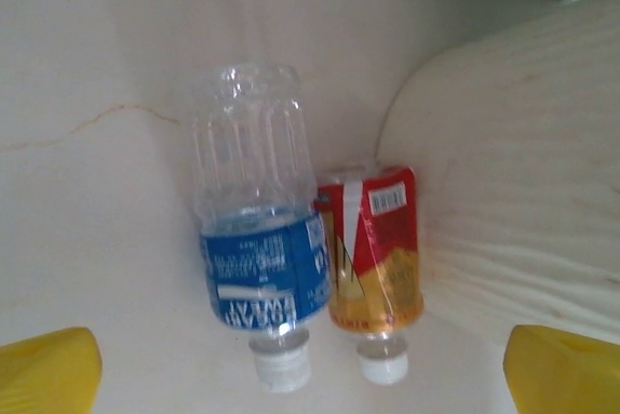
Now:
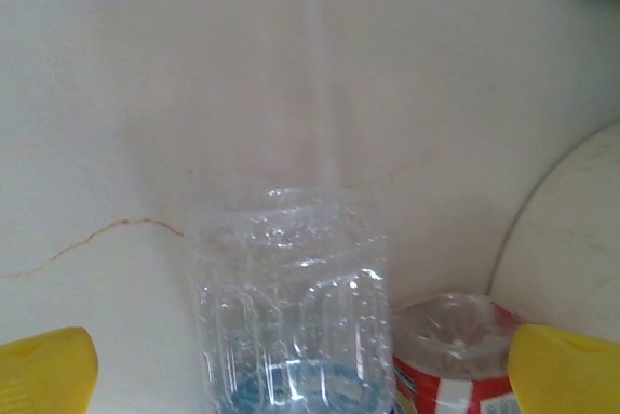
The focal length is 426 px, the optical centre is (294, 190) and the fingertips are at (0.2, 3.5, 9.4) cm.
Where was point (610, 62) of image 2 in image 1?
[432, 9]
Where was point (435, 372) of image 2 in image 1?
[340, 182]
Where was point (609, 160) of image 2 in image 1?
[434, 66]
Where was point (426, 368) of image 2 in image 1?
[334, 182]
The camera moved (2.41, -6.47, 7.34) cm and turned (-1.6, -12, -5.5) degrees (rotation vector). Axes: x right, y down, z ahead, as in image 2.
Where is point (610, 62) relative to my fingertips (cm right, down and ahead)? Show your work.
In image 1: (432, 9)
Lens distortion: small
Without the rotation = (432, 9) rotated by (1.6, 12, 5.5) degrees = (562, -5)
Parallax in y = -5 - 62 = -67 px
Pixels from centre = -5 - 190 = -195 px
Depth = (focal length × move down - pixels from centre × move ahead) / parallax = (426 × (-6.47) - (-195) × 7.34) / (-67) = (-2756.22 - (-1431.3)) / (-67) = -1324.92 / (-67) = 19.8 cm
Right of the camera ≈ 14.9 cm
Down from the camera ≈ -6.1 cm
From the fingertips = (right, down, depth) - fingertips = (14.9, -6.1, 19.8) - (0.2, 3.5, 9.4) = (14.7, -9.6, 10.4) cm
If I closed now, would that point be between the fingertips? no
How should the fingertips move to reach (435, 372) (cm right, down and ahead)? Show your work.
In image 1: (340, 182)
Lens distortion: small
Without the rotation = (340, 182) rotated by (1.6, 12, 5.5) degrees = (435, 179)
Parallax in y = 179 - 372 = -193 px
Pixels from centre = 179 - 190 = -11 px
Depth = (focal length × move down - pixels from centre × move ahead) / parallax = (426 × (-6.47) - (-11) × 7.34) / (-193) = (-2756.22 - (-80.74)) / (-193) = -2675.48 / (-193) = 13.9 cm
Right of the camera = (x - centre x) × depth / focal length = (435 - 294) × 13.9 / 426 = 4.6 cm
Down from the camera = (y - centre y) × depth / focal length = (372 - 190) × 13.9 / 426 = 5.9 cm
From the fingertips = (right, down, depth) - fingertips = (4.6, 5.9, 13.9) - (0.2, 3.5, 9.4) = (4.4, 2.4, 4.5) cm
If I closed now, would that point be between the fingertips? no
